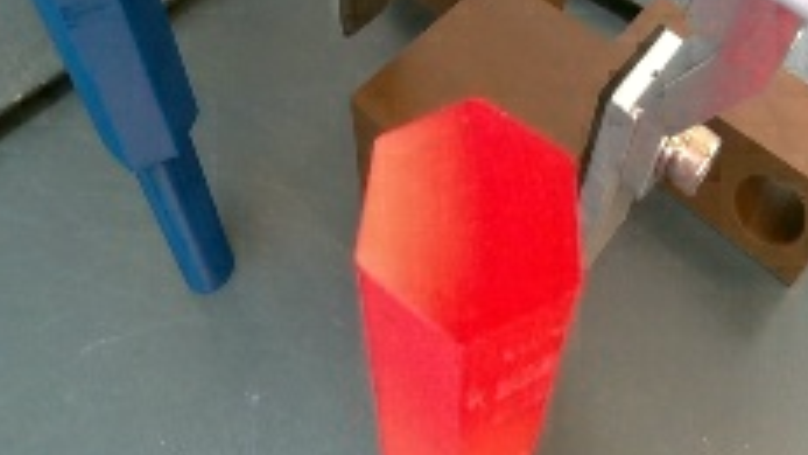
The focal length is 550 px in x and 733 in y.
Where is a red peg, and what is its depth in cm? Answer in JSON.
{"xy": [470, 257], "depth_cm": 4.9}
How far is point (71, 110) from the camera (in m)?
0.20
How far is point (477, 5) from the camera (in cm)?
18.6
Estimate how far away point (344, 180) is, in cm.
18.8
